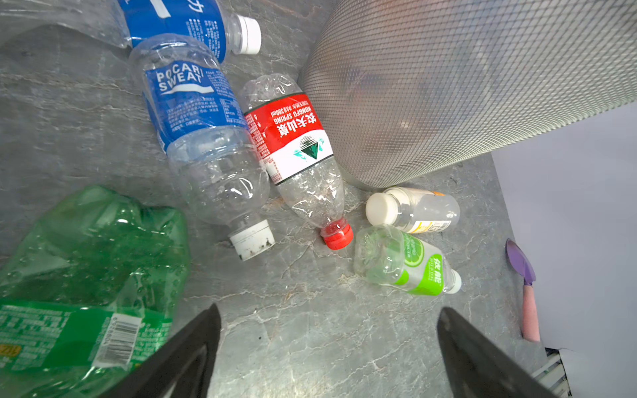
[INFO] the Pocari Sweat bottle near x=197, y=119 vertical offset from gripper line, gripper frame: 0.06 m up
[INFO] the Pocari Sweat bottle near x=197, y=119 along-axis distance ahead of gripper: 0.10 m
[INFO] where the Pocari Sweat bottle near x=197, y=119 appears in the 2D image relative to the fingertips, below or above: above
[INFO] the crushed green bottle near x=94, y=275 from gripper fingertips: 0.14 m
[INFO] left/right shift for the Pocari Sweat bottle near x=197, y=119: 0.08 m to the left
